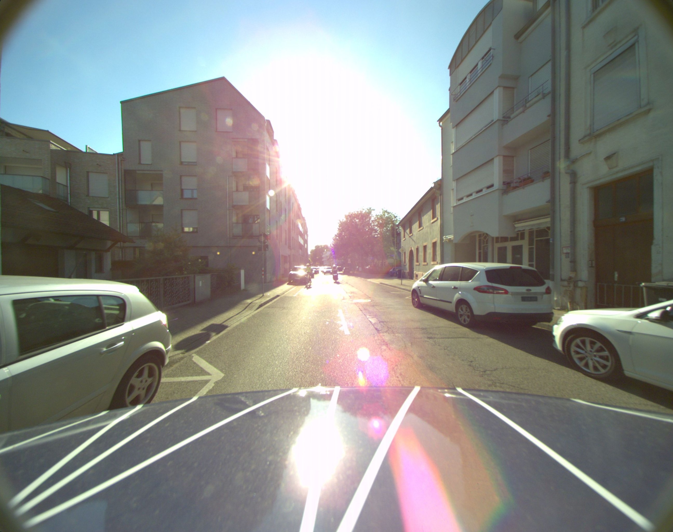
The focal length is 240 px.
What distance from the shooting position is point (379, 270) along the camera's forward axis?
146 feet

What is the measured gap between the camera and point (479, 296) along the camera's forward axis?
5.41 meters

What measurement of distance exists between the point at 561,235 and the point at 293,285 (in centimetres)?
1739

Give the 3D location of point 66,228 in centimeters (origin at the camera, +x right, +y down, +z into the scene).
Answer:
(-1253, -185, 1091)

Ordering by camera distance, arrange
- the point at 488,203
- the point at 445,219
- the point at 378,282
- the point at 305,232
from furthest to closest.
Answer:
the point at 305,232, the point at 378,282, the point at 445,219, the point at 488,203

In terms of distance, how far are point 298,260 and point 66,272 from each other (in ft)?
118

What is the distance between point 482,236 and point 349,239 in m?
47.6

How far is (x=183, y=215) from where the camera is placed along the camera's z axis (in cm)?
2016

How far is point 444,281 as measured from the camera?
6.96 m

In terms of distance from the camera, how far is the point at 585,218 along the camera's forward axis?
21.7 feet

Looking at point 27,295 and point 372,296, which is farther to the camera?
point 372,296

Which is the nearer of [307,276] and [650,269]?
[650,269]

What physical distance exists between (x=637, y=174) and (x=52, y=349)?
10674 mm

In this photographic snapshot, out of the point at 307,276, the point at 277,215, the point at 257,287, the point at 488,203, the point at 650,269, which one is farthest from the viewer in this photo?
the point at 277,215

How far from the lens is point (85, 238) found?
11.0 m

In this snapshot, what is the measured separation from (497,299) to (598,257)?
409 centimetres

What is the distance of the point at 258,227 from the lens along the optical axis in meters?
20.6

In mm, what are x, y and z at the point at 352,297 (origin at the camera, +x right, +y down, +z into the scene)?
(741, 1445, 11744)

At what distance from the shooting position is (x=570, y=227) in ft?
23.1

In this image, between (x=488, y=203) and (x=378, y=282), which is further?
(x=378, y=282)

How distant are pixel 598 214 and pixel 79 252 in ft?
69.4

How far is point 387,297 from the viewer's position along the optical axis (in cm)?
1196

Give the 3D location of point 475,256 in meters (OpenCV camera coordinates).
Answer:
(8.60, -0.77, 14.73)
